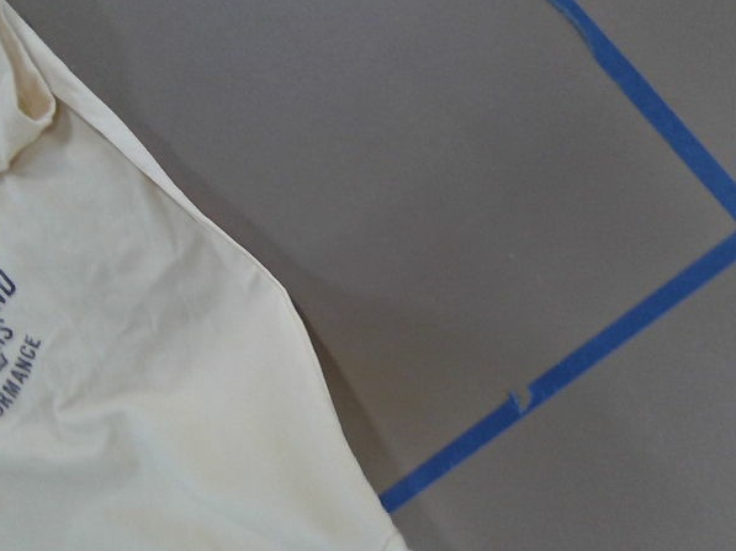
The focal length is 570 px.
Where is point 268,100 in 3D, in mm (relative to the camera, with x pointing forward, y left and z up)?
(288, 50, 88)

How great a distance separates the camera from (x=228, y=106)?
11.50 inches

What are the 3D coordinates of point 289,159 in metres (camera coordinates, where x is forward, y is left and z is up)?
(0.286, 0.040, 0.058)

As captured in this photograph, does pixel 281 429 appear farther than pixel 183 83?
No

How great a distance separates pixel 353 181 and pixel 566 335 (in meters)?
0.124

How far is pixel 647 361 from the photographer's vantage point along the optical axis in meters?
0.254

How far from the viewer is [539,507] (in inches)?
10.40

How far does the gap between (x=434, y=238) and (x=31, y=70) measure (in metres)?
0.240

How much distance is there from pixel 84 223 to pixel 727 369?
12.65 inches

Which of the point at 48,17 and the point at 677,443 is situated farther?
the point at 48,17

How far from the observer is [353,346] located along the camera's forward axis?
0.922 ft

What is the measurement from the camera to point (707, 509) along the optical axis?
250mm

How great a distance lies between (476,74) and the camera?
267 millimetres

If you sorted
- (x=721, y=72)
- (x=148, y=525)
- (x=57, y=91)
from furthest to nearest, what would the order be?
1. (x=57, y=91)
2. (x=148, y=525)
3. (x=721, y=72)

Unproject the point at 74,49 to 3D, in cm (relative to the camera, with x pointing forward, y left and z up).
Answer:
(30.9, 15.9, 12.3)

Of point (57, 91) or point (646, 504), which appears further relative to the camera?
point (57, 91)

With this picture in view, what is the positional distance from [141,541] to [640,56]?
1.090 ft

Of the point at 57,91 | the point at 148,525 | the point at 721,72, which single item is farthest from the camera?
the point at 57,91

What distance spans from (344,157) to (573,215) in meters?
0.111

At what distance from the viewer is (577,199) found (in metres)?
0.259

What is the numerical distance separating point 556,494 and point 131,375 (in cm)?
22.0

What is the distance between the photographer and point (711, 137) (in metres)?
0.246

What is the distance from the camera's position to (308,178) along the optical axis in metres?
0.284
